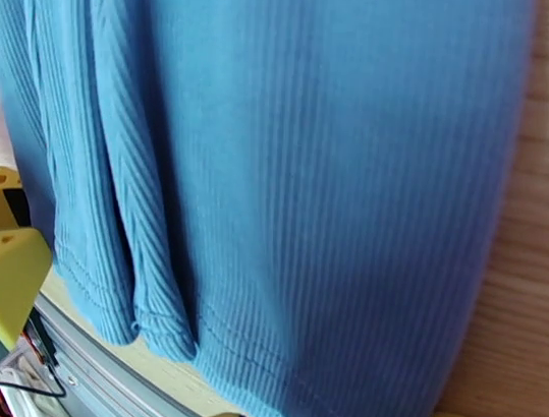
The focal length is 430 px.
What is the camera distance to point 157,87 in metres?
0.083

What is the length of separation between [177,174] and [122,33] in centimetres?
3.2

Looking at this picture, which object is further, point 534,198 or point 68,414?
point 68,414

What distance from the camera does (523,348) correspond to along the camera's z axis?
0.200 ft

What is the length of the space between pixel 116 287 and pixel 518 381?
103 millimetres

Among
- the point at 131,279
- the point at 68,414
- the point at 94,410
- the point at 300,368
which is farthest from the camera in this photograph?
the point at 68,414

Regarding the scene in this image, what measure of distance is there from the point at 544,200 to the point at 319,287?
0.130 feet

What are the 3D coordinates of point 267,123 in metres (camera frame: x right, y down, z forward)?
(-0.001, -0.013, 0.066)

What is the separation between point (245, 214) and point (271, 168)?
0.46 inches

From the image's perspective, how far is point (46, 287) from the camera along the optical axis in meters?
0.254

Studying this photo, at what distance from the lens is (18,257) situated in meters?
0.130

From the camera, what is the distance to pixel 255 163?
0.232 ft

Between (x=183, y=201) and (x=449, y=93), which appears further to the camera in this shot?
(x=183, y=201)

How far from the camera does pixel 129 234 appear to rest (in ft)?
0.327

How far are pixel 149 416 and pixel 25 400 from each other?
497 millimetres

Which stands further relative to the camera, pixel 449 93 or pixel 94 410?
pixel 94 410

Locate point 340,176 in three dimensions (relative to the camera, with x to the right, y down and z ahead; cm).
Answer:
(1.0, -0.5, 6.3)

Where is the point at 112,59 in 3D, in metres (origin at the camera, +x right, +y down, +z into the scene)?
(-0.034, -0.030, 0.080)

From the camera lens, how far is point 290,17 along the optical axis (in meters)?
0.057

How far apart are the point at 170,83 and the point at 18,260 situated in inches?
3.79

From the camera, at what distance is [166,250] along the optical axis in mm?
99

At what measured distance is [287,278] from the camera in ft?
0.250

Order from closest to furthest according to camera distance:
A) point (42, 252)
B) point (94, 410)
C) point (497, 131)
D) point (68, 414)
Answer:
point (497, 131) < point (42, 252) < point (94, 410) < point (68, 414)
